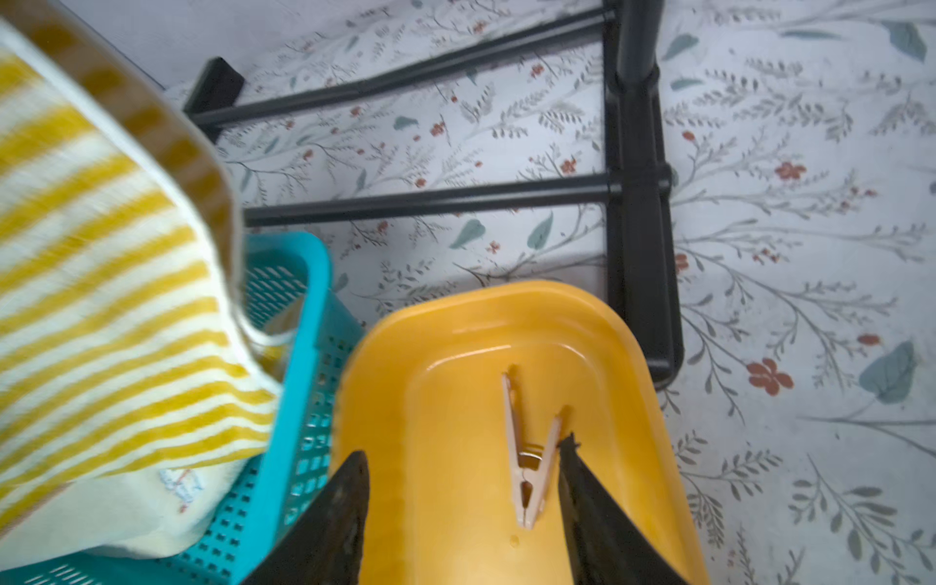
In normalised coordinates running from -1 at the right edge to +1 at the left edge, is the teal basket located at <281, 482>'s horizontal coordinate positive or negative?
Positive
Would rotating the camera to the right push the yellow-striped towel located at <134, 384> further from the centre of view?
Yes
